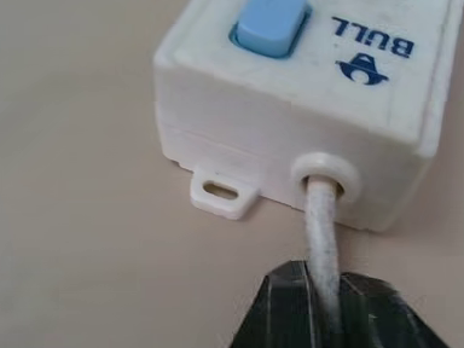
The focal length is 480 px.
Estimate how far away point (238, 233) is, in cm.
12.1
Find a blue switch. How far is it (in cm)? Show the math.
Location: (270, 16)
Edge pixels: (243, 6), (299, 32)
Span in pixels = √((299 − 243)² + (32 − 6)²) = 62 px
Real span ≈ 1.3 cm
Depth = focal length × real span ÷ span in pixels = 480 × 1.3 ÷ 62 = 10.1 cm
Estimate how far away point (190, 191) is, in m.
0.124
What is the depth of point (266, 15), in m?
0.102
